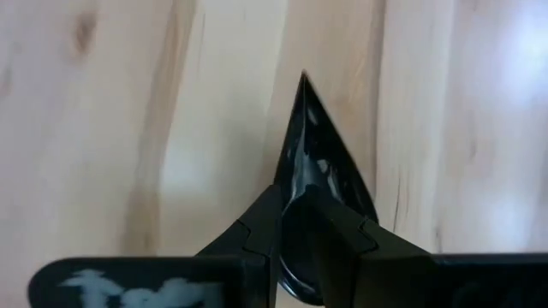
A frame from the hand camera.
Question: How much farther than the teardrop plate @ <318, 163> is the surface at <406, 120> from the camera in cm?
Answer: roughly 2.6 cm

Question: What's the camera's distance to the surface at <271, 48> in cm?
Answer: roughly 13.3 cm

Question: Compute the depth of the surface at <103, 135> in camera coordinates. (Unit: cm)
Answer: roughly 12.3 cm

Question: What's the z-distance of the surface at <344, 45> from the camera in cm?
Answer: roughly 13.6 cm

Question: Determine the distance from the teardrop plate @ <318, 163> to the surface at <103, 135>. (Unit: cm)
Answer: roughly 9.5 cm

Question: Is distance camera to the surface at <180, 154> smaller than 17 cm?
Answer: yes

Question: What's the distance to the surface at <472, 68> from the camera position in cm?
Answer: roughly 14.2 cm

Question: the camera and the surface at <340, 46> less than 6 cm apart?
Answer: no

